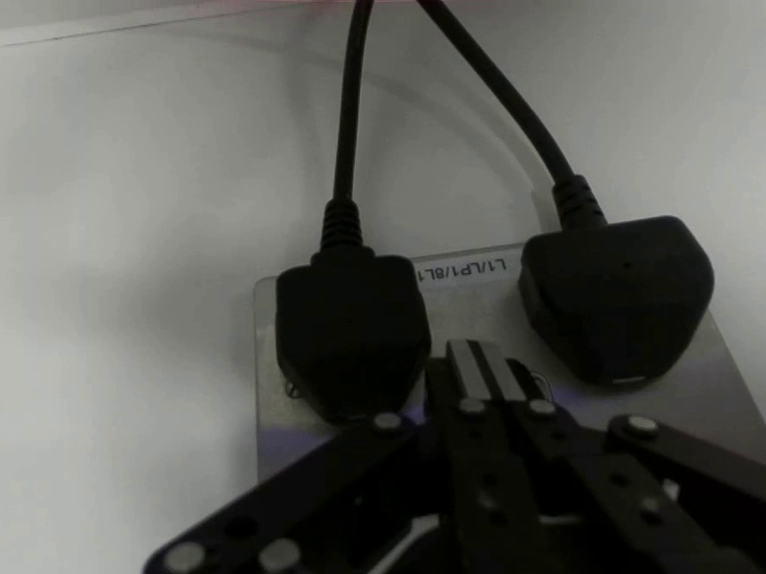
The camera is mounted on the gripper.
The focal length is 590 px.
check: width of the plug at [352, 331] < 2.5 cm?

No

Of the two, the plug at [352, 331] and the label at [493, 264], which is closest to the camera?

plug

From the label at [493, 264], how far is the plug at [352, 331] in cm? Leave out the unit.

6.4

